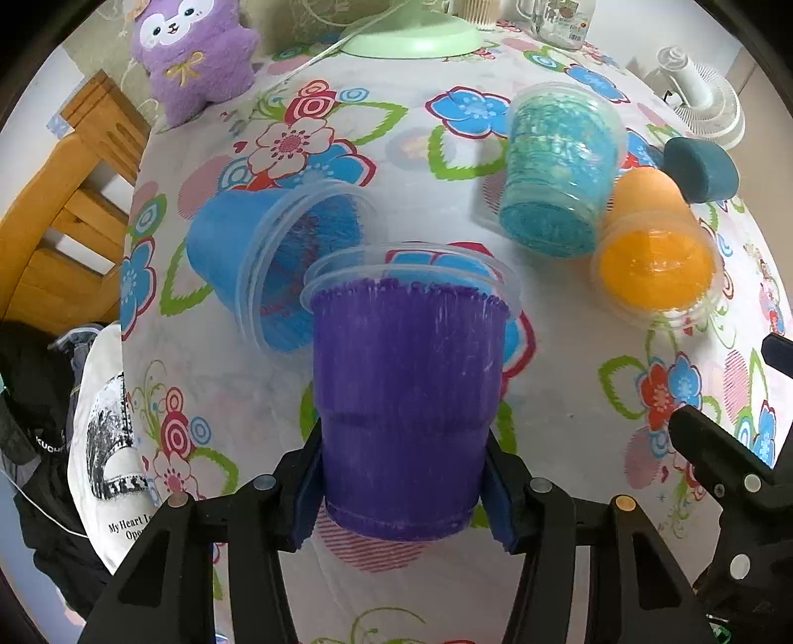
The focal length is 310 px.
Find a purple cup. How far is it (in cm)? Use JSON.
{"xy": [407, 396], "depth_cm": 7.3}
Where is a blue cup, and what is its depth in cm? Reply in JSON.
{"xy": [258, 262], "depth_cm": 8.3}
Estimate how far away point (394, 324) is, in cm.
7.3
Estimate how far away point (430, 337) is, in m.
0.073
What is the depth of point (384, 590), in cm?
12.0
